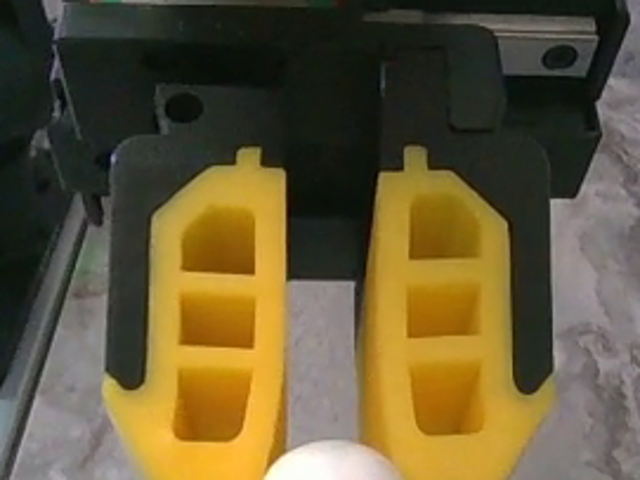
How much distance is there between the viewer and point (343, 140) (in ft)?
0.526

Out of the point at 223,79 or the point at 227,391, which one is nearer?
the point at 227,391

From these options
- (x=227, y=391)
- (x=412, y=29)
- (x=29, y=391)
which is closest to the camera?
(x=227, y=391)

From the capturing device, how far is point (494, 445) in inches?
4.99

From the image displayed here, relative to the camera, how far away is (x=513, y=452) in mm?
126

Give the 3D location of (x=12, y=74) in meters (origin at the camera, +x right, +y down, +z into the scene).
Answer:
(-0.137, -0.074, 0.418)

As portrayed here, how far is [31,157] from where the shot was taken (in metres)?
0.472

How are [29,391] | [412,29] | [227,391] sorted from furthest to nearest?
[29,391], [412,29], [227,391]

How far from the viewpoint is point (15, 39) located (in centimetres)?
41.6

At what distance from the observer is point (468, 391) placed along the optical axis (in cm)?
13.3

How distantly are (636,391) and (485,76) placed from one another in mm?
343

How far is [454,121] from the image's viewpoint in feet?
0.467

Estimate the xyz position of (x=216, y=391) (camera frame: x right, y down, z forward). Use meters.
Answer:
(-0.015, 0.022, 0.131)

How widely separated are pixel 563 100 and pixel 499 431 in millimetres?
71

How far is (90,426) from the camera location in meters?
0.412

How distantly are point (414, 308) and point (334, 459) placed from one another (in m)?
0.034

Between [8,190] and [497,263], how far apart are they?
1.244ft

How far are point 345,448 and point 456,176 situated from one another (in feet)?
0.156

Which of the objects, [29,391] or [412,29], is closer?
[412,29]

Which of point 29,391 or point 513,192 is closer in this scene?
point 513,192

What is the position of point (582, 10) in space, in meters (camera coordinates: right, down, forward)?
(0.046, -0.040, 0.161)

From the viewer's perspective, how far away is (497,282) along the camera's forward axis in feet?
0.440
